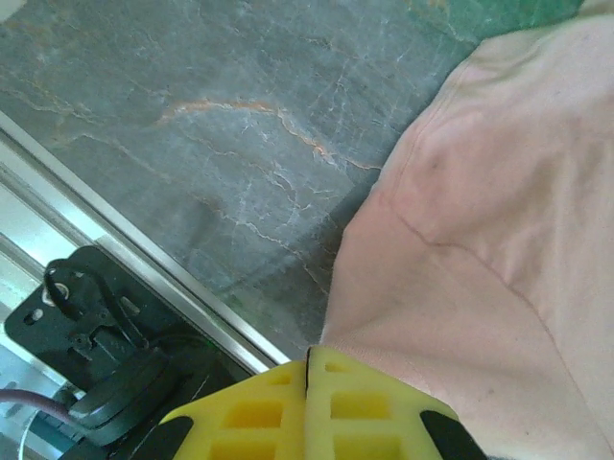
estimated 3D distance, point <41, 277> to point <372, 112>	24.4 cm
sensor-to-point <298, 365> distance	8.4 cm
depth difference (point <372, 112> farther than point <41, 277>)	4.7 cm
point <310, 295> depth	26.8 cm
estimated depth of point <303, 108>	26.2 cm
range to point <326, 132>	26.6 cm
